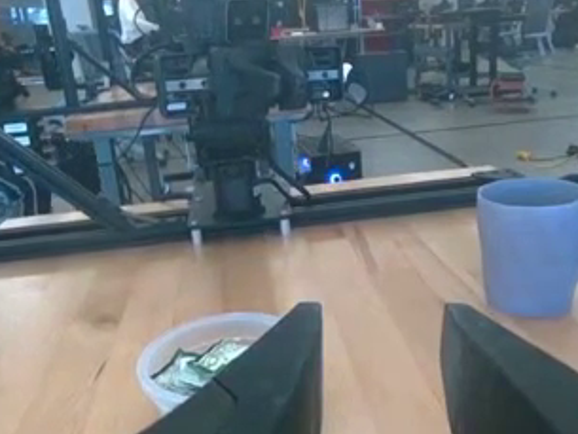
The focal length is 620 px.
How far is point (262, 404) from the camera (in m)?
0.069
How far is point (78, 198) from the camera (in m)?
0.733
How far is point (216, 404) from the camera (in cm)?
6.9
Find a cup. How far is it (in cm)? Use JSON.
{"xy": [541, 245], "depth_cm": 48.0}
